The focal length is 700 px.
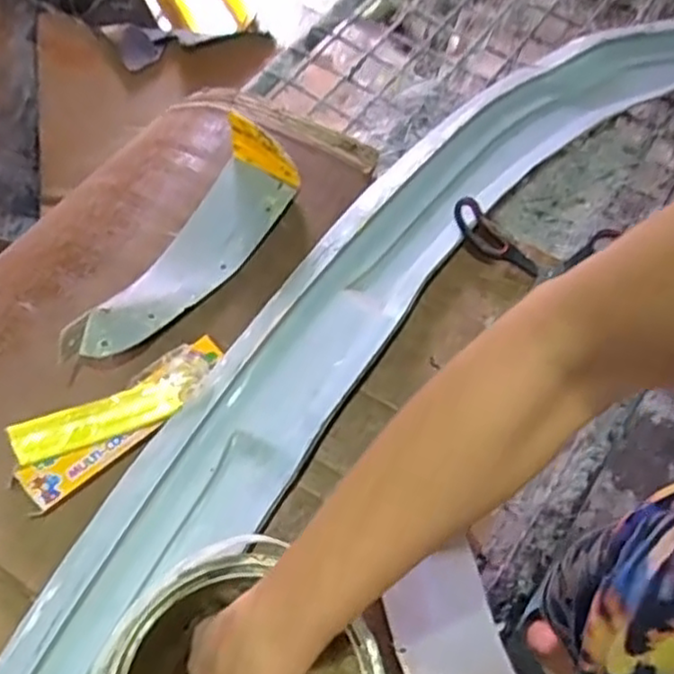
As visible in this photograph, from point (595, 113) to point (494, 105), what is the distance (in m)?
0.13

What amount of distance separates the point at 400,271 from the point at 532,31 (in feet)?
1.54

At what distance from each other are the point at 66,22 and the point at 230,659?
5.348 ft

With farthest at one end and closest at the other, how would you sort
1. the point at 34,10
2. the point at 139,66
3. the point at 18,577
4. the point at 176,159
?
the point at 139,66, the point at 34,10, the point at 176,159, the point at 18,577

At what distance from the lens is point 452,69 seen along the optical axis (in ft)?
3.15

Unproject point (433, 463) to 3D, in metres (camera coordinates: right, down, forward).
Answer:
(0.048, 0.063, 0.350)

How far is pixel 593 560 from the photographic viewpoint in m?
0.75

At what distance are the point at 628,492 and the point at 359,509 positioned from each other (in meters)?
1.26

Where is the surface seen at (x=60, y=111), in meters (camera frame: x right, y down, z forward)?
(-0.638, -0.520, 1.618)

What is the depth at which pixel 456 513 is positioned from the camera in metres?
0.35

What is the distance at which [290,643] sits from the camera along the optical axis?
361 millimetres

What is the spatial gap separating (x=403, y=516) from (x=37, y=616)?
1.284ft

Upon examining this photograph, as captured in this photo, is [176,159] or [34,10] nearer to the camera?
[176,159]

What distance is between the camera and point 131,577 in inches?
23.35

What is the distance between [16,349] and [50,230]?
0.593ft

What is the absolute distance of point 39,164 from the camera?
1.62m

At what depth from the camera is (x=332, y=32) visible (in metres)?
0.98

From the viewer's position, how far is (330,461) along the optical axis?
0.68m

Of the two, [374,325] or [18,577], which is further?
[374,325]

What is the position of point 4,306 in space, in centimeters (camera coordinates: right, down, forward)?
(-35.3, -3.2, 74.6)

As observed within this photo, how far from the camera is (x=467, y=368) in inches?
13.28

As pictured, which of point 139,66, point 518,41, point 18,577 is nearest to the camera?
point 18,577
